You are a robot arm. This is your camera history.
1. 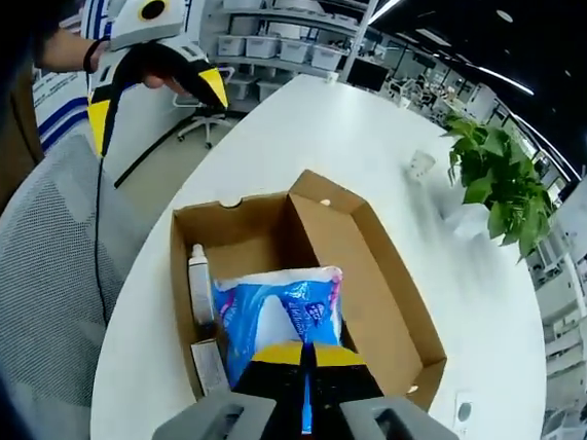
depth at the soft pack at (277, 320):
4.6 inches
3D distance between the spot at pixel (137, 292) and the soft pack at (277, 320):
10.0 inches
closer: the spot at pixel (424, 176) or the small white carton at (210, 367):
the small white carton at (210, 367)
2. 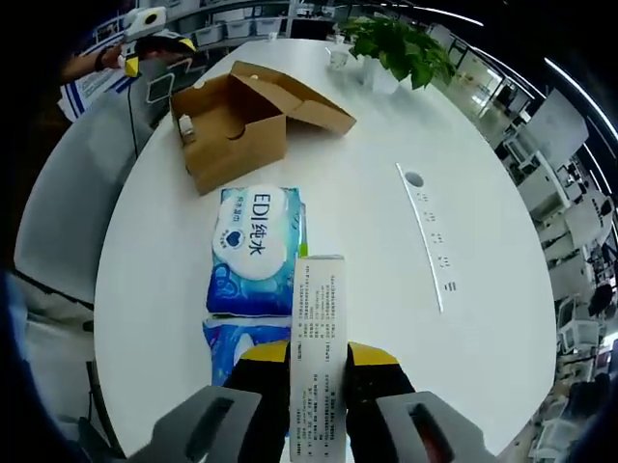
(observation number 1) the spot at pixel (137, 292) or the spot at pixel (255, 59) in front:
the spot at pixel (137, 292)
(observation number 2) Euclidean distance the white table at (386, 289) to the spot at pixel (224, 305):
7.8 inches
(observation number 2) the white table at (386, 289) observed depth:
10.1 inches
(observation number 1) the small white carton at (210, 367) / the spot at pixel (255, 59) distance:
90.1 inches
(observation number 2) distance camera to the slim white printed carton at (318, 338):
3.5 inches
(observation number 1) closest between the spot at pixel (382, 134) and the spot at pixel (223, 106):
the spot at pixel (223, 106)
